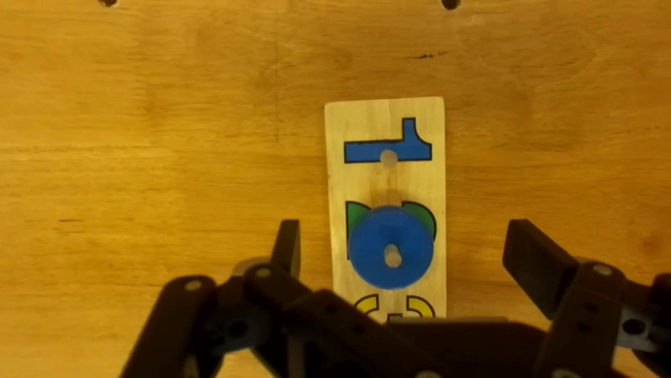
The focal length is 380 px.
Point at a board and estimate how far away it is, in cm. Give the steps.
Pixel: (361, 181)
Endpoints: (329, 212), (445, 207)
Apparent size = sqrt((445 - 329)^2 + (212 - 207)^2) = 116 px
Actual size: about 5.6 cm
Distance = focal length * actual size / apparent size = 380 * 5.6 / 116 = 18.3 cm
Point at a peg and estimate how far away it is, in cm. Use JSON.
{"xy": [392, 256], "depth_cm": 16.4}
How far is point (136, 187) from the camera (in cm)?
19.5
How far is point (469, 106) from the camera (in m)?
0.180
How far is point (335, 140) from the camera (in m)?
0.183
